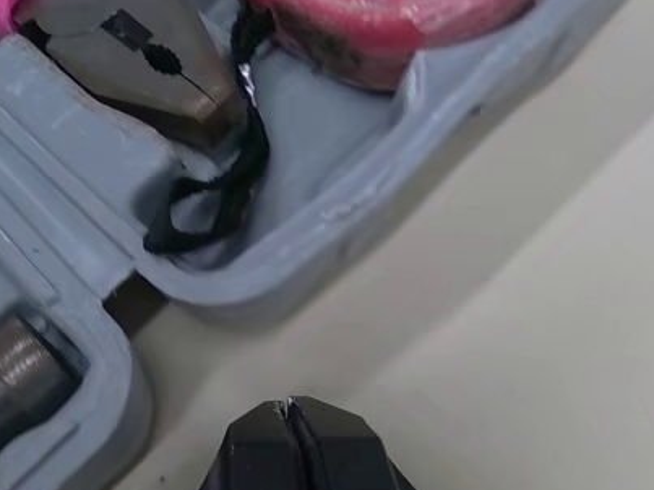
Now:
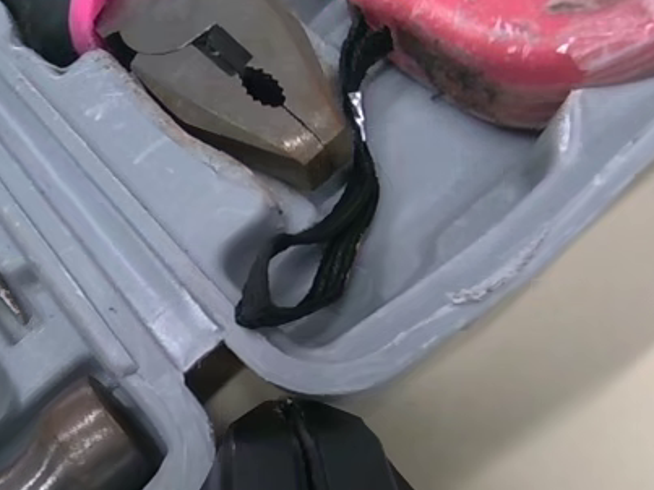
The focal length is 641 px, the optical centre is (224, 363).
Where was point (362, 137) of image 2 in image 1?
[253, 103]
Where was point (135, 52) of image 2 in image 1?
[49, 36]
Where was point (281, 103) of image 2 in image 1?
[179, 71]
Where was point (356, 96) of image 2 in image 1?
[245, 68]
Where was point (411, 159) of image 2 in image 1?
[295, 120]
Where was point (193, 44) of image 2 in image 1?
[102, 27]
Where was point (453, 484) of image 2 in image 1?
[343, 386]
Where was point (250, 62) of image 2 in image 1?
[151, 39]
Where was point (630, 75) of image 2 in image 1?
[459, 36]
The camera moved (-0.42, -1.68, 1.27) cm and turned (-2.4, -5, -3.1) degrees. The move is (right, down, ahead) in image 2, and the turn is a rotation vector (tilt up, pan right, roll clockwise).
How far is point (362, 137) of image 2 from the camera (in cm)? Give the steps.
Same point in image 1: (253, 103)
Lens distortion: small
With the camera's turn undone = (253, 103) rotated by (2.4, 5, 3.1) degrees = (326, 72)
Parallax in y = 72 - 137 = -65 px
Pixels from centre = 72 - 363 = -291 px
Depth = (focal length · move down - pixels from centre · move ahead) / parallax = (641 · (-1.68) - (-291) · 1.27) / (-65) = (-1076.88 - (-369.57)) / (-65) = -707.31 / (-65) = 10.9 cm
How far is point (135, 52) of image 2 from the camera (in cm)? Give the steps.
Same point in image 1: (49, 36)
Lens distortion: small
With the camera's turn undone = (49, 36) rotated by (2.4, 5, 3.1) degrees = (123, 0)
Parallax in y = 0 - 52 = -52 px
Pixels from centre = 0 - 363 = -363 px
Depth = (focal length · move down - pixels from centre · move ahead) / parallax = (641 · (-1.68) - (-363) · 1.27) / (-52) = (-1076.88 - (-461.01)) / (-52) = -615.87 / (-52) = 11.8 cm
